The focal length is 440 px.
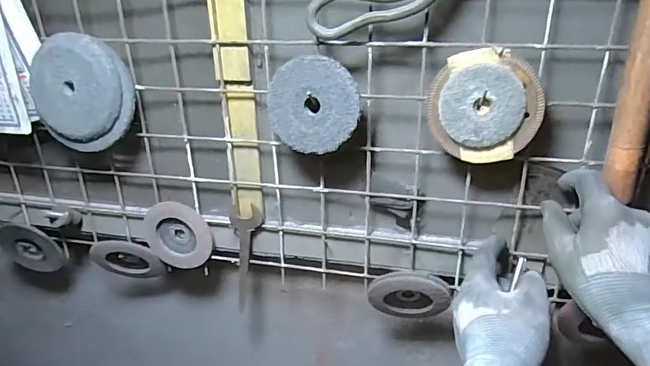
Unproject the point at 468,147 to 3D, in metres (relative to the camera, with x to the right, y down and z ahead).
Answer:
(0.141, -0.035, 0.431)

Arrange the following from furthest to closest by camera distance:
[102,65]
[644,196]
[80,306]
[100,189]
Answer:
[80,306]
[100,189]
[102,65]
[644,196]

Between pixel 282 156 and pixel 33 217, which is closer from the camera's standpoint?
pixel 282 156

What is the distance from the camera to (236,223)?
55.9cm

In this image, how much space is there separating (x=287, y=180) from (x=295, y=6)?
194 mm

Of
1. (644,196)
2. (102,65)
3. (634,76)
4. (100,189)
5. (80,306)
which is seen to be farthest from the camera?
(80,306)

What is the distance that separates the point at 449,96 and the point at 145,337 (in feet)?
2.145

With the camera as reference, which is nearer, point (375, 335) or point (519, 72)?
point (519, 72)

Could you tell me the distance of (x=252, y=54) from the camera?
488 mm

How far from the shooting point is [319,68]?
0.438 meters

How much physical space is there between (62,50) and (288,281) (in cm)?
39.1

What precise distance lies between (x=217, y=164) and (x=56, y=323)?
0.477 meters

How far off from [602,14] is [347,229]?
0.334m

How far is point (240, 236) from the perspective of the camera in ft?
1.849

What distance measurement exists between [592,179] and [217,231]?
42.8cm

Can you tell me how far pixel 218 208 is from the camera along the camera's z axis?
58.1cm

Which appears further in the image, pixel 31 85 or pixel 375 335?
pixel 375 335

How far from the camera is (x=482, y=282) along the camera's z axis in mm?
395

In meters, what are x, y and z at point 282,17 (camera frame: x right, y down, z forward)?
(-0.045, -0.176, 0.474)

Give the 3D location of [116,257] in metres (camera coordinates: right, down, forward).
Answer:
(-0.284, 0.102, 0.615)

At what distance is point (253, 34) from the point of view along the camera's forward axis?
481 millimetres

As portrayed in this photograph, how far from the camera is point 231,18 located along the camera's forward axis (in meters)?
0.465

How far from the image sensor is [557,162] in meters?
0.437
